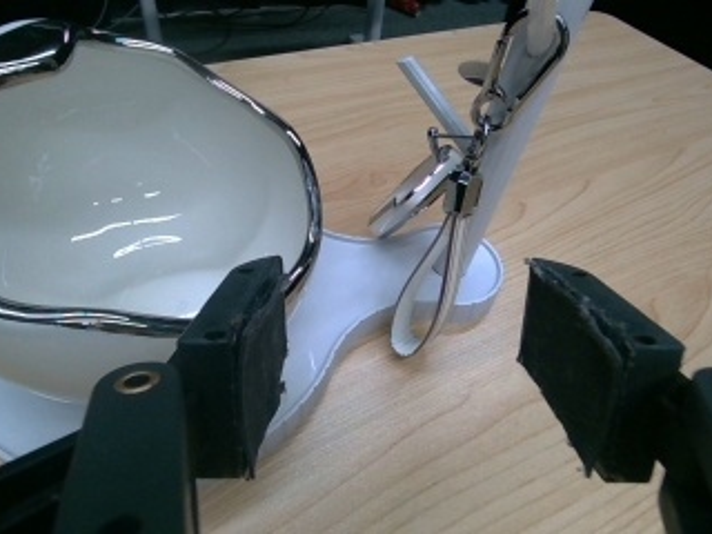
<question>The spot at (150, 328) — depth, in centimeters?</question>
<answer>13.5 cm.</answer>
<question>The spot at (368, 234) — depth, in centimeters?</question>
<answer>28.7 cm.</answer>
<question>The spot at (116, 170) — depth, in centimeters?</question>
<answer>20.8 cm.</answer>
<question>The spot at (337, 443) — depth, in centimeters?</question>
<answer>20.4 cm.</answer>
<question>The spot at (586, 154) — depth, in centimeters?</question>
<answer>36.8 cm.</answer>
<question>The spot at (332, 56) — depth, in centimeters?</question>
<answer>42.2 cm.</answer>
